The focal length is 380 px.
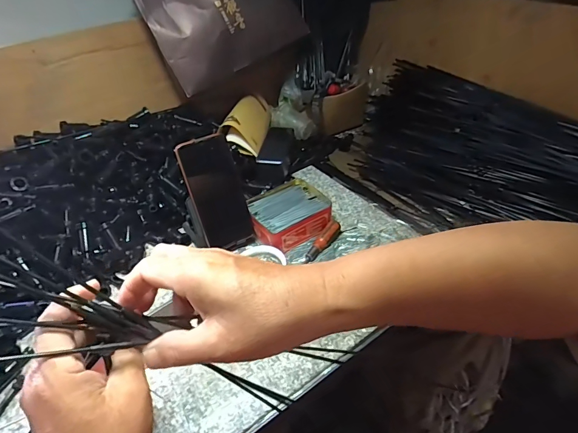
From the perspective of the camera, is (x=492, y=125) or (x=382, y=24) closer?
(x=492, y=125)

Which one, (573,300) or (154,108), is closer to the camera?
(573,300)

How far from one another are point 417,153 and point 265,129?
1.023ft

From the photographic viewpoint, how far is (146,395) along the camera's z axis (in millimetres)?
233

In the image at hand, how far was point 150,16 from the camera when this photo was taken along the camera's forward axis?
63.9 cm

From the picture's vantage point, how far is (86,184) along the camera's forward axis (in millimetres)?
636

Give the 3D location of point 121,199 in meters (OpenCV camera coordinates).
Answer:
(-0.285, -0.029, 0.639)

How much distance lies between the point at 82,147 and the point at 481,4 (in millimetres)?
817

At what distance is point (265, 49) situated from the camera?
2.395 ft

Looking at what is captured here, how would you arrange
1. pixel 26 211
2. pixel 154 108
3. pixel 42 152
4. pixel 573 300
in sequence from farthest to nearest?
pixel 154 108 > pixel 42 152 > pixel 26 211 > pixel 573 300

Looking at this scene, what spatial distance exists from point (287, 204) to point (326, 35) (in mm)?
492

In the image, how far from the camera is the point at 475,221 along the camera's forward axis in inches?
25.39

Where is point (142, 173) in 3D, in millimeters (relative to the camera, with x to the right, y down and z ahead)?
(-265, -79, 681)

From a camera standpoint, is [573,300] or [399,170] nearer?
[573,300]

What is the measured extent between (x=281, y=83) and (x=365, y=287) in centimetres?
74.9

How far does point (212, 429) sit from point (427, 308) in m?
0.291

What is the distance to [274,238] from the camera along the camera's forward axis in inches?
22.85

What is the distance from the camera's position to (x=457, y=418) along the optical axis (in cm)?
90.7

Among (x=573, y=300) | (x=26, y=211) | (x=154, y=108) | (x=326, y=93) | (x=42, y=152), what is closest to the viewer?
(x=573, y=300)

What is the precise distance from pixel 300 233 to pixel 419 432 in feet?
2.145

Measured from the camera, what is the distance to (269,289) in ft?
0.718

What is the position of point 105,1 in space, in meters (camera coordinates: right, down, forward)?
(-0.386, -0.452, 0.791)

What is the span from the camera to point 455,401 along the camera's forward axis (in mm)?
910
